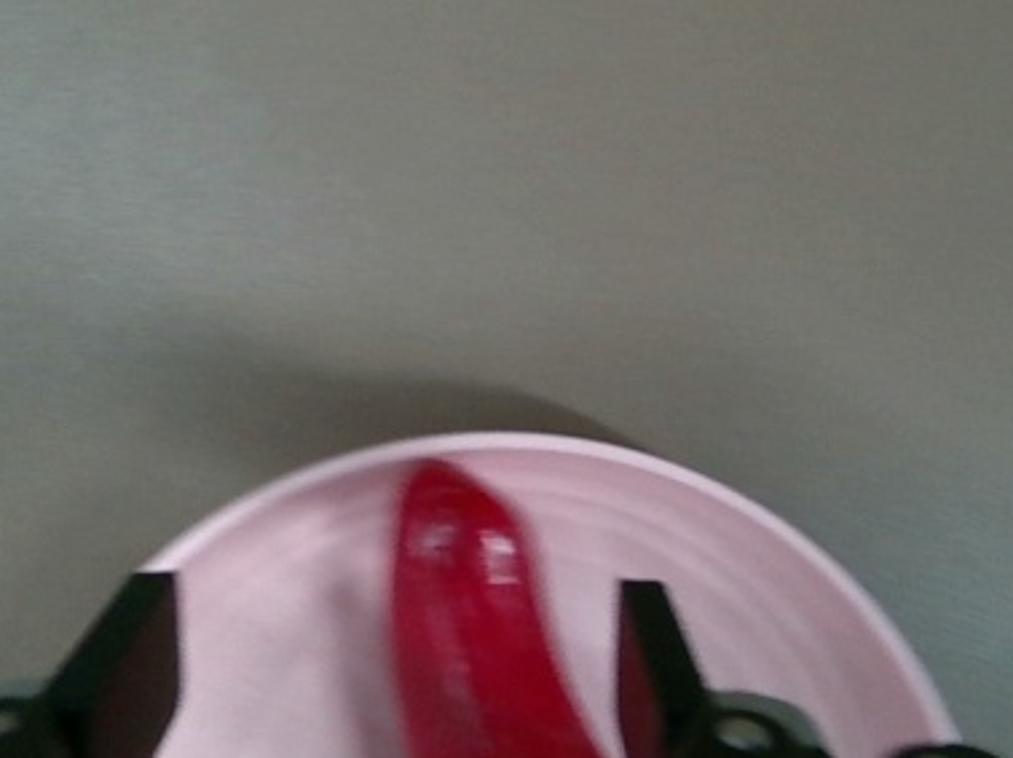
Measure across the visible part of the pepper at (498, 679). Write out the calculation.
Physical span ≈ 3.1 cm
Opposite edges: (397, 700), (557, 668)
Apparent span = √((557 − 397)² + (700 − 668)²) = 163 px
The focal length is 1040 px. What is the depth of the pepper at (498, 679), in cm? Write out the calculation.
Distance from the camera = focal length × physical span ÷ apparent span = 1040 × 3.1 ÷ 163 = 19.8 cm
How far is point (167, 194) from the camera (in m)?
0.226
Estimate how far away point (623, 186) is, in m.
0.235
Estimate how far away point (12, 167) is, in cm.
22.3
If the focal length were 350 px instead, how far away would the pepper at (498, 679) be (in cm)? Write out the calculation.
Distance from the camera = focal length × physical span ÷ apparent span = 350 × 3.1 ÷ 163 = 6.7 cm
